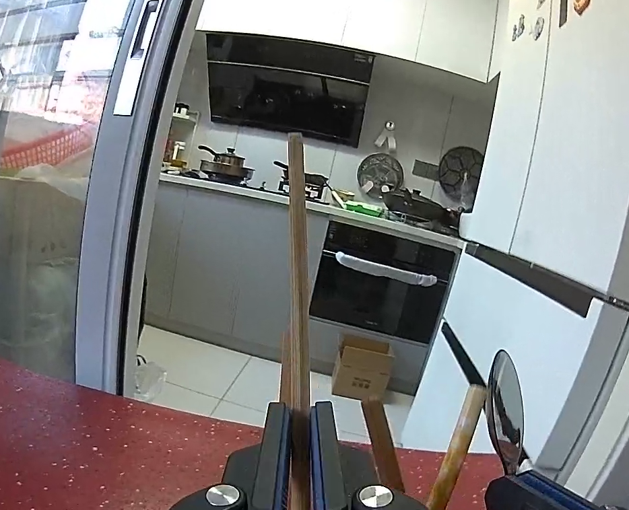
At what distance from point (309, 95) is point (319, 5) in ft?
1.782

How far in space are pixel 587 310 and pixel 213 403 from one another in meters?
1.311

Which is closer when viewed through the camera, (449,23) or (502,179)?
(502,179)

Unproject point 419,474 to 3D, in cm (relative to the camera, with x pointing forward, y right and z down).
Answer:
(42.3, 12.4, 25.1)

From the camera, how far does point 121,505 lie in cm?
27.5

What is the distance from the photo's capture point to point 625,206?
456 mm

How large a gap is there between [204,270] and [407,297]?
952 mm

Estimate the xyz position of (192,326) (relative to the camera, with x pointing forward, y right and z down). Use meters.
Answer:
(1.972, -0.604, 0.347)

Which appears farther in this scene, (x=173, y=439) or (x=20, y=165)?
(x=20, y=165)

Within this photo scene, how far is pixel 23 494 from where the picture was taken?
242 millimetres

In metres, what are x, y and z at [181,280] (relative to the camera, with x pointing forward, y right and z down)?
(1.947, -0.644, 0.114)

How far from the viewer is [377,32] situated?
1793mm

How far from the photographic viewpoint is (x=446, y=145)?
2.203m

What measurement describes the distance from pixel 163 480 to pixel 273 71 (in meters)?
2.126

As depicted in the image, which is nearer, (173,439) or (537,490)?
(537,490)

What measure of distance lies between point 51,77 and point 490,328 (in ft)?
3.202

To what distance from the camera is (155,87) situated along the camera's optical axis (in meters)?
0.417

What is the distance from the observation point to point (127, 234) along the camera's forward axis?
1.450 feet

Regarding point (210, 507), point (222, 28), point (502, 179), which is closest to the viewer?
point (210, 507)

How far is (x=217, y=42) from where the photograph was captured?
194.7 cm

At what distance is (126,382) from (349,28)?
1872mm

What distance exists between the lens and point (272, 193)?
183.0 cm

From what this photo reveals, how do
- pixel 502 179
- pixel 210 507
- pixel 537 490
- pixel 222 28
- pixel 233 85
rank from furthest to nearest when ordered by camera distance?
pixel 233 85 > pixel 222 28 > pixel 502 179 > pixel 537 490 > pixel 210 507
